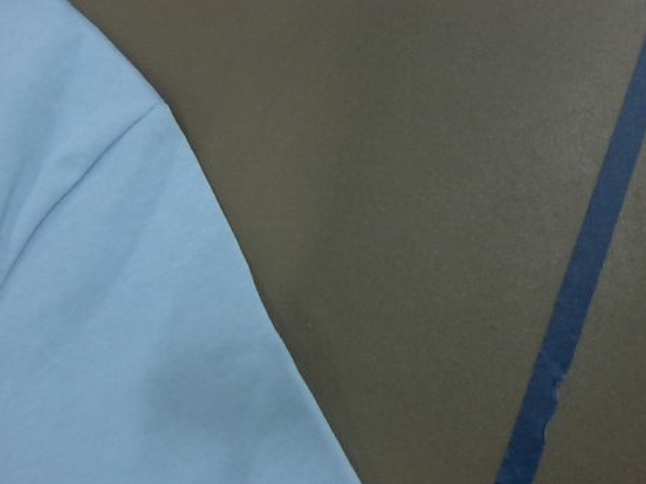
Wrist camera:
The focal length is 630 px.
The distance from the camera to the point at (x=458, y=453) is 19.2 cm.
The point at (x=225, y=74) is at a depth of 23.6 cm.
The depth of the point at (x=198, y=424) is 20.1 cm.
